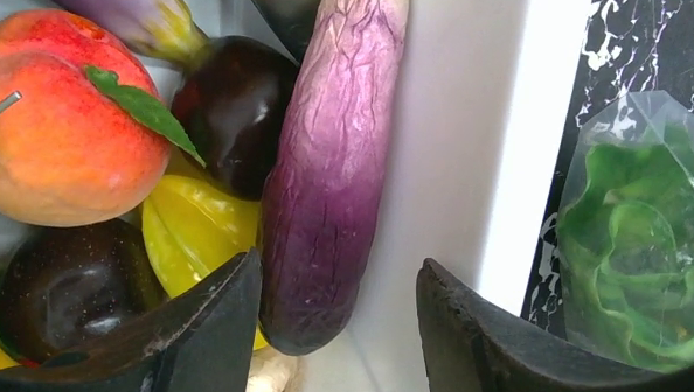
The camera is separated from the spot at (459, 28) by 13.3 centimetres.
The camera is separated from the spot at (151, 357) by 7.4 centimetres.
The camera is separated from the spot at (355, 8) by 14.9 centimetres.
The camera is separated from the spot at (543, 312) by 36.0 centimetres.
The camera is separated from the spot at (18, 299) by 17.8 centimetres.
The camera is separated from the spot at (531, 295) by 35.0 centimetres.
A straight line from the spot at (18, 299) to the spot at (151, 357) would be 13.8 centimetres long.
